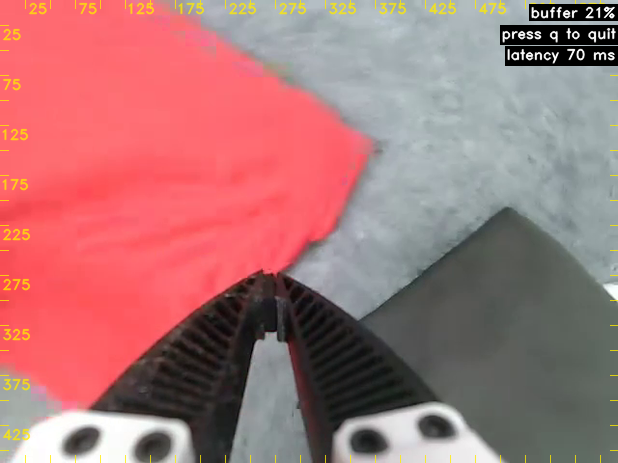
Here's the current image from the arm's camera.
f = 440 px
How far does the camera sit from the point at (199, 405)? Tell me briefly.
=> Roughly 8.3 centimeters from the viewpoint.
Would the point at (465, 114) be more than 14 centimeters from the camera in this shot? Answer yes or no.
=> Yes.
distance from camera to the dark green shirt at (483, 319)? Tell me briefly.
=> 21.0 centimeters from the camera.
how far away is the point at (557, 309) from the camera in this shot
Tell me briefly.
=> I'd estimate 20.7 centimeters.
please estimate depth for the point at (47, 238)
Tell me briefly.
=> Looks like 21.3 centimeters.
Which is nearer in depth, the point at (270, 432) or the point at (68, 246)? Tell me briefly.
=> The point at (68, 246), by the look of it.
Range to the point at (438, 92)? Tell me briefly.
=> I'd say 21.6 centimeters.
